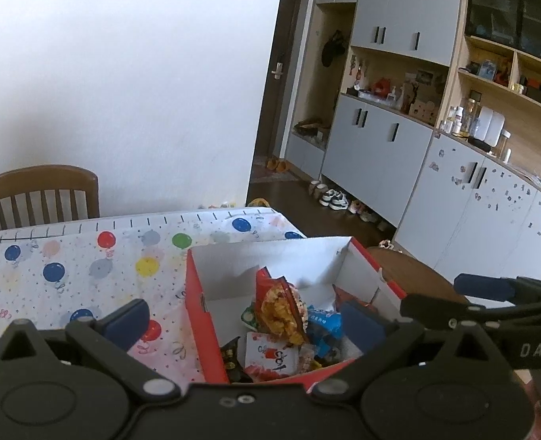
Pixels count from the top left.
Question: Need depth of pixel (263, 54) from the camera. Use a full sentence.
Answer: The camera sees pixel (263, 54) at a depth of 1166 mm.

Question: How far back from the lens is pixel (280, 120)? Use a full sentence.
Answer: The depth at pixel (280, 120) is 3094 mm.

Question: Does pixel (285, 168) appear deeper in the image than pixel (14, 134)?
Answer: yes

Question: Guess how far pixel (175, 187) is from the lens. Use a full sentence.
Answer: The depth at pixel (175, 187) is 1313 mm.

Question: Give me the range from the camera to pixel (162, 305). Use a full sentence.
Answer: Relative to the camera, pixel (162, 305) sits at a depth of 417 mm.

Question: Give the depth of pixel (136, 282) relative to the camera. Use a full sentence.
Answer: The depth at pixel (136, 282) is 444 mm.

